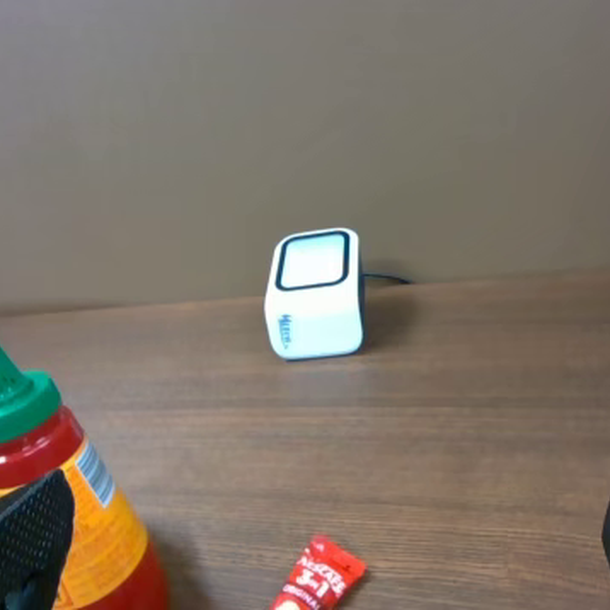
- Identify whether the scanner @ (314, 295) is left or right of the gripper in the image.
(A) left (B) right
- (A) left
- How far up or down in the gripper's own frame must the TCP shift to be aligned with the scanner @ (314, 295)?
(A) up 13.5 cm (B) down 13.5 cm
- (B) down 13.5 cm
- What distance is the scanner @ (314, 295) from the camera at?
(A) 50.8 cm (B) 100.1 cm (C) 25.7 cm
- (A) 50.8 cm
